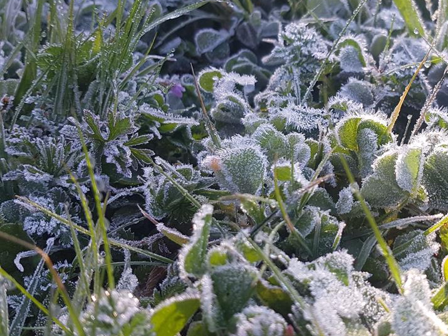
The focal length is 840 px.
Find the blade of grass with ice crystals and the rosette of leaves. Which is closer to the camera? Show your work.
Blade of grass with ice crystals: at (89, 234), depth ~ 25.2 cm
Rosette of leaves: at (111, 143), depth ~ 30.2 cm
Depths: 25.2 < 30.2
Closer: blade of grass with ice crystals
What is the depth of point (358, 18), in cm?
40.6
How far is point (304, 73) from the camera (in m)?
0.357
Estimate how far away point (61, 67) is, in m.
0.311
